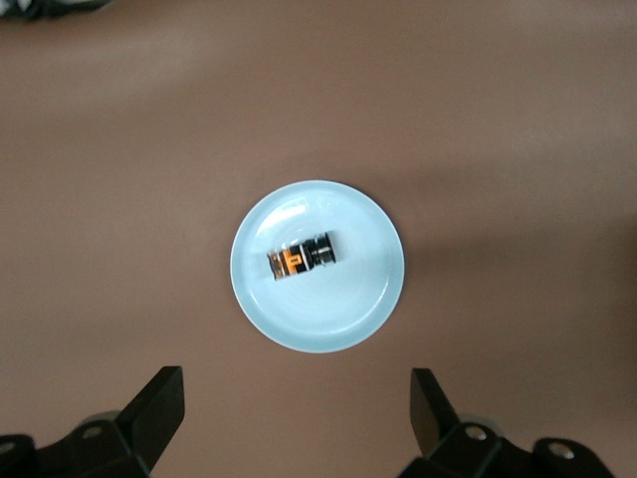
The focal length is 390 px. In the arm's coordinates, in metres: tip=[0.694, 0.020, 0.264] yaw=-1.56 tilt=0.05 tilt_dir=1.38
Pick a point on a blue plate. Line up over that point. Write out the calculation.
Blue plate: at (348, 319)
Spot straight below the gripper: (324, 280)
Gap right in the image ≈ 0.026 m
Gap up in the image ≈ -0.043 m
Image right, in the arm's axes = (cos(yaw), sin(yaw)) = (cos(-1.56), sin(-1.56)) = (0.011, -1.000)
Image up, in the arm's axes = (-sin(yaw), cos(yaw)) = (1.000, 0.011)
Move = gap right · image right + gap up · image up = 0.026 · (0.011, -1.000) + (-0.043) · (1.000, 0.011) = (-0.043, -0.026) m
Goal = tip + move = (0.694, 0.020) + (-0.043, -0.026) = (0.651, -0.006) m
Distance to move = √((-0.043)² + (-0.026)²) = 0.050 m
Already lined up (within 0.02 m)? 0.050 ≥ 0.02, so no
